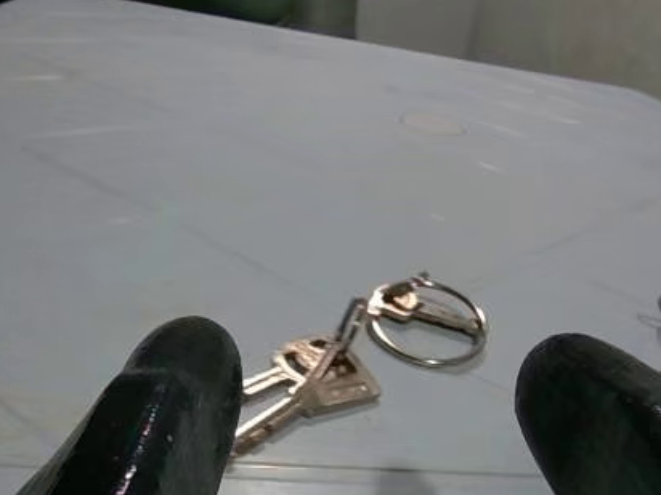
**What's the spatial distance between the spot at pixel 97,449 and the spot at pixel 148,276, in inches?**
approximately 6.6 in

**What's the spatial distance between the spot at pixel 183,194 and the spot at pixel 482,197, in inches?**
approximately 6.6 in

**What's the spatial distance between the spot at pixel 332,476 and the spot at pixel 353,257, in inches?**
approximately 4.9 in

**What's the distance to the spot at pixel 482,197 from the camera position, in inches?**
approximately 14.6 in

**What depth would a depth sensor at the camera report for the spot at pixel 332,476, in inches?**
approximately 6.2 in

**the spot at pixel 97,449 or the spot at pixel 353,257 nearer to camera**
the spot at pixel 97,449

